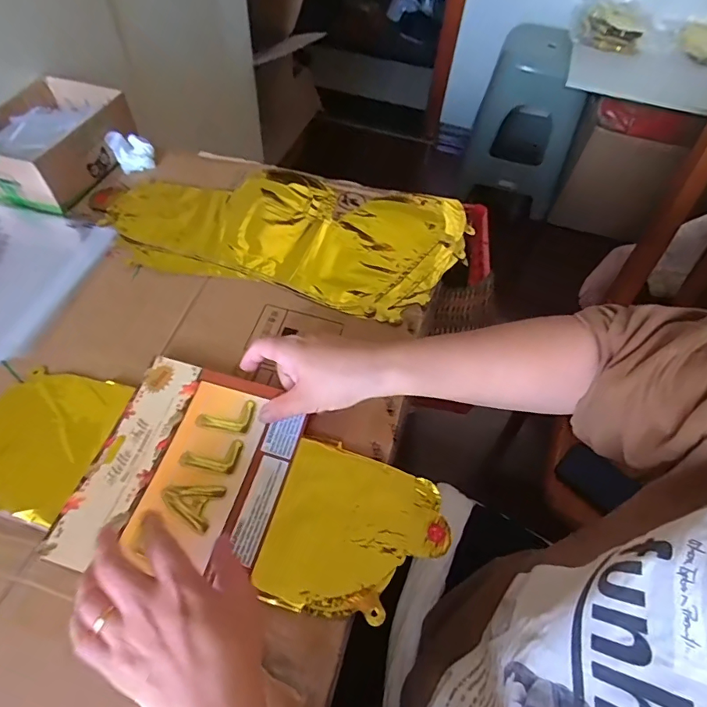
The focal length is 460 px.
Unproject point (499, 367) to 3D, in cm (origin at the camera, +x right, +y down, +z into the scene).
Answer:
(11.8, 1.2, 37.8)

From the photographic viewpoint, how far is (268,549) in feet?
1.18

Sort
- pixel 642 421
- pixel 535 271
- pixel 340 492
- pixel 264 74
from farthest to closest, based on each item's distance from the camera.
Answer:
1. pixel 535 271
2. pixel 264 74
3. pixel 340 492
4. pixel 642 421

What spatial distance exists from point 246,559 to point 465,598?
220mm

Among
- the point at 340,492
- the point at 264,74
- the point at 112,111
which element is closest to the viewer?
the point at 340,492

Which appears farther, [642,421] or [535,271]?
[535,271]

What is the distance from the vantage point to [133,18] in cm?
112.6

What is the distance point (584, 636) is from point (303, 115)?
6.983 ft

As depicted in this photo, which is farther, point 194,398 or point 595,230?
point 595,230

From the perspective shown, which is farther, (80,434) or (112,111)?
(112,111)

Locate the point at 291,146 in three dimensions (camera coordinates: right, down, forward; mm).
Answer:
(-284, -941, 2136)

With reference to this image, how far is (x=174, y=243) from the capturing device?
0.56 meters

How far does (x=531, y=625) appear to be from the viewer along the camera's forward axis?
0.29m

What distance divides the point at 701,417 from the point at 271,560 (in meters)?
0.30

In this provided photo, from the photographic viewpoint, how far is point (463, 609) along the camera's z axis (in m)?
0.42

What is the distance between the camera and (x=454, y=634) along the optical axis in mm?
407

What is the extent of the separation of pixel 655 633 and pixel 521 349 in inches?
8.20

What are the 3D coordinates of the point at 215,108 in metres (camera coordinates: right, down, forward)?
(-0.394, -0.699, 1.335)

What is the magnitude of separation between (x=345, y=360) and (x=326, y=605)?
0.621 ft

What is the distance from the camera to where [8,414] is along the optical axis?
41.5 centimetres

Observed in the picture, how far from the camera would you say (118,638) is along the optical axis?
267 millimetres

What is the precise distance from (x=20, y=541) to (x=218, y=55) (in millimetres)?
1291

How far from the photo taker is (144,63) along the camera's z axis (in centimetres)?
120.4
